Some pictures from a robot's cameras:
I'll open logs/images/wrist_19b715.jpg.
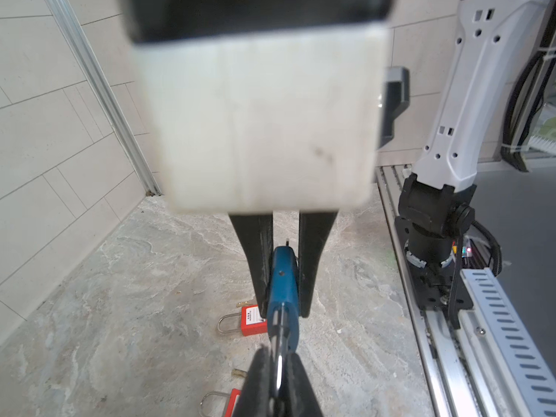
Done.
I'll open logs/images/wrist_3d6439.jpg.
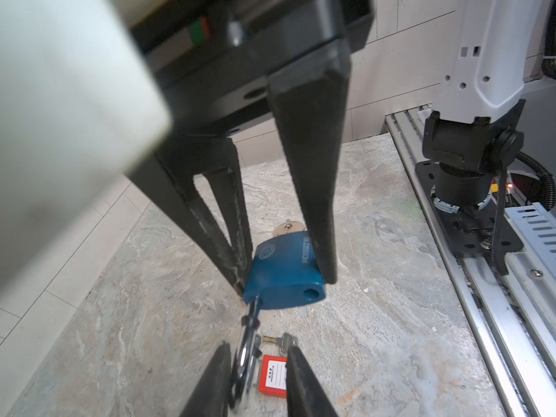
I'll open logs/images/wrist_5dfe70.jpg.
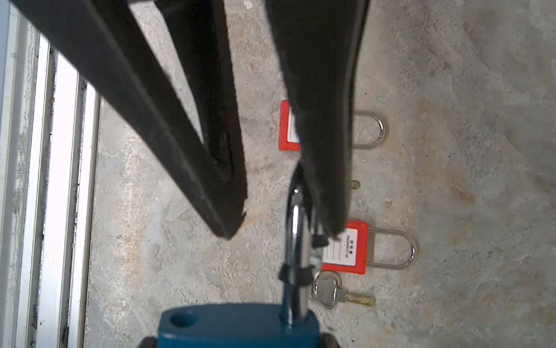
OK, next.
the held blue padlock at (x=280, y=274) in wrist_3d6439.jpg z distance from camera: 0.105 meters
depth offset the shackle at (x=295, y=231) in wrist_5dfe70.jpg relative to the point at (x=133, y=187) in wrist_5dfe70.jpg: -0.233 meters
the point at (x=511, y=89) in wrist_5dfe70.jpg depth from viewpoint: 0.340 meters
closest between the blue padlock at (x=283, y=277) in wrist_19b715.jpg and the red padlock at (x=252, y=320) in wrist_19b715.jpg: The blue padlock
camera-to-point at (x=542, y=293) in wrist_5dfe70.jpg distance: 0.347 meters
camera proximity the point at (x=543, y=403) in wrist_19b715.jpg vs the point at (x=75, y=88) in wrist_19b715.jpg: The point at (x=543, y=403) in wrist_19b715.jpg
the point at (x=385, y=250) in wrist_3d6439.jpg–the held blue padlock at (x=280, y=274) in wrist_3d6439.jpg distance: 0.322 meters
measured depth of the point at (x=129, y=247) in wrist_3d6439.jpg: 0.598 meters
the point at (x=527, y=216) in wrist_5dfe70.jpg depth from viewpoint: 0.344 meters
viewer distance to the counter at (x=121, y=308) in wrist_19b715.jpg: 0.474 meters
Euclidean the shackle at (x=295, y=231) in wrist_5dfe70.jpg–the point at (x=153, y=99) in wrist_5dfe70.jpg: 0.044 meters
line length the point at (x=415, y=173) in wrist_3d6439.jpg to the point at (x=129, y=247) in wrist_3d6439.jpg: 0.695 meters
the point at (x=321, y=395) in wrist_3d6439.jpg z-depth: 0.067 meters
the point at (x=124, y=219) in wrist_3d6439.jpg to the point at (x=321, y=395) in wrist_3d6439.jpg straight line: 0.774 meters
